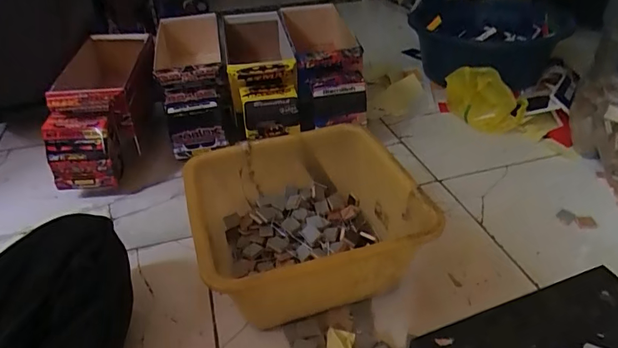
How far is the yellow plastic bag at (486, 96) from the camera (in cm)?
87.4
